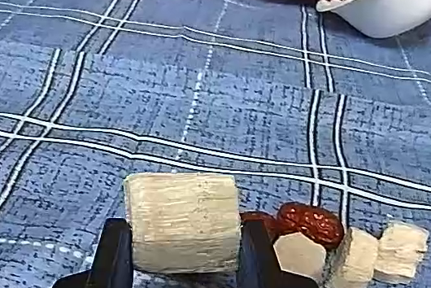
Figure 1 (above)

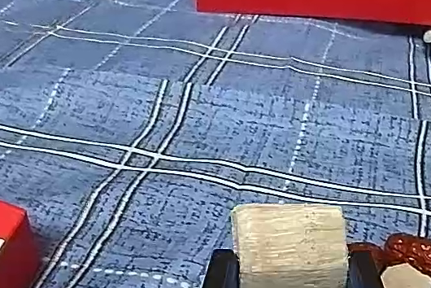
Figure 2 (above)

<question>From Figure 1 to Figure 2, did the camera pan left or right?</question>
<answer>Left.</answer>
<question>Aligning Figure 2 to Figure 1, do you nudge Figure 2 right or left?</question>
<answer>Left.</answer>
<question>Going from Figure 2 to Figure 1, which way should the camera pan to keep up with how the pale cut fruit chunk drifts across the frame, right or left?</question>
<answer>Left.</answer>
